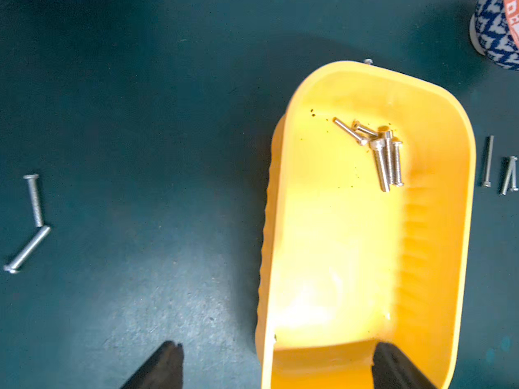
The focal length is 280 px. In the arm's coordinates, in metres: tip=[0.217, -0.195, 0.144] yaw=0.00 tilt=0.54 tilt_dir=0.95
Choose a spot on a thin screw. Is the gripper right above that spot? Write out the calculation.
Thin screw: pixel (12, 266)
Spot straight below the gripper: (224, 264)
Gap right in the picture ≈ -0.135 m
Gap up in the picture ≈ 0.011 m
Picture right, in the arm's axes = (cos(yaw), sin(yaw)) = (cos(0.00), sin(0.00)) = (1.000, 0.000)
Picture up, in the arm's axes = (-sin(yaw), cos(yaw)) = (0.000, 1.000)
Move = gap right × picture right + gap up × picture up = -0.135 × (1.000, 0.000) + 0.011 × (0.000, 1.000) = (-0.135, 0.011) m
Target = tip + move = (0.217, -0.195) + (-0.135, 0.011) = (0.082, -0.184) m
Distance to move = √((-0.135)² + 0.011²) = 0.135 m
Lined up (within 0.02 m)? 0.135 ≥ 0.02, so no
